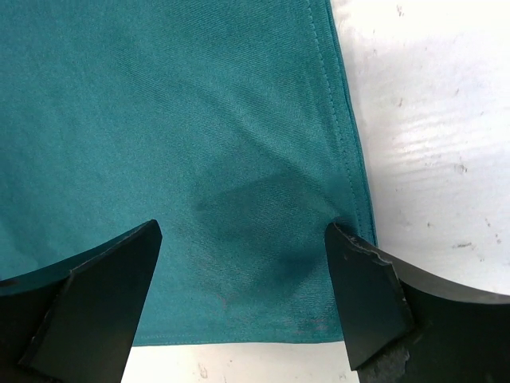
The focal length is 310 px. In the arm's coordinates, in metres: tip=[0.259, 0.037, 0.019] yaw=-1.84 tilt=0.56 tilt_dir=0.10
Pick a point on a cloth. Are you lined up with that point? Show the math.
Cloth: at (197, 116)
Going straight down, the gripper lands at: (247, 222)
Error right in the picture ~ -0.023 m
Error up in the picture ~ 0.052 m
Picture right, in the arm's axes = (cos(yaw), sin(yaw)) = (cos(-1.84), sin(-1.84)) = (-0.266, -0.964)
Picture up, in the arm's axes = (-sin(yaw), cos(yaw)) = (0.964, -0.266)
Move = error right * picture right + error up * picture up = -0.023 * (-0.266, -0.964) + 0.052 * (0.964, -0.266) = (0.056, 0.008) m
New position = tip + move = (0.259, 0.037) + (0.056, 0.008) = (0.315, 0.045) m
Distance to move = sqrt(0.056**2 + 0.008**2) = 0.057 m
Lined up (within 0.02 m)? 0.057 >= 0.02, so no
